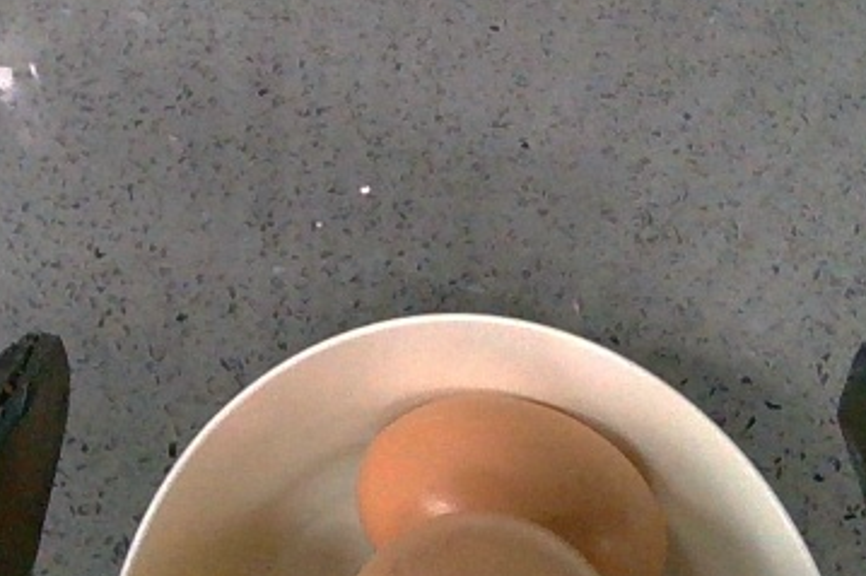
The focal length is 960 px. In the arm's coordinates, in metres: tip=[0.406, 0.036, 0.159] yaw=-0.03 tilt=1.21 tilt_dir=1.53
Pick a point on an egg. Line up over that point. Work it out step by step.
Egg: pixel (469, 451)
Where the gripper would land: (400, 524)
Error right in the picture ≈ 0.014 m
Error up in the picture ≈ 0.022 m
Picture right, in the arm's axes = (cos(yaw), sin(yaw)) = (cos(-0.03), sin(-0.03)) = (1.000, -0.030)
Picture up, in the arm's axes = (-sin(yaw), cos(yaw)) = (0.030, 1.000)
Move = error right · picture right + error up · picture up = 0.014 · (1.000, -0.030) + 0.022 · (0.030, 1.000) = (0.015, 0.022) m
Target = tip + move = (0.406, 0.036) + (0.015, 0.022) = (0.421, 0.058) m
Length of the move = √(0.015² + 0.022²) = 0.027 m
Already lined up (within 0.02 m)? 0.027 ≥ 0.02, so no
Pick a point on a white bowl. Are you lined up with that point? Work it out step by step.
White bowl: pixel (249, 519)
Where the gripper would land: (400, 524)
Error right in the picture ≈ -0.024 m
Error up in the picture ≈ 0.014 m
Picture right, in the arm's axes = (cos(yaw), sin(yaw)) = (cos(-0.03), sin(-0.03)) = (1.000, -0.030)
Picture up, in the arm's axes = (-sin(yaw), cos(yaw)) = (0.030, 1.000)
Move = error right · picture right + error up · picture up = -0.024 · (1.000, -0.030) + 0.014 · (0.030, 1.000) = (-0.024, 0.015) m
Target = tip + move = (0.406, 0.036) + (-0.024, 0.015) = (0.382, 0.051) m
Length of the move = √((-0.024)² + 0.015²) = 0.028 m
Lined up (within 0.02 m)? 0.028 ≥ 0.02, so no
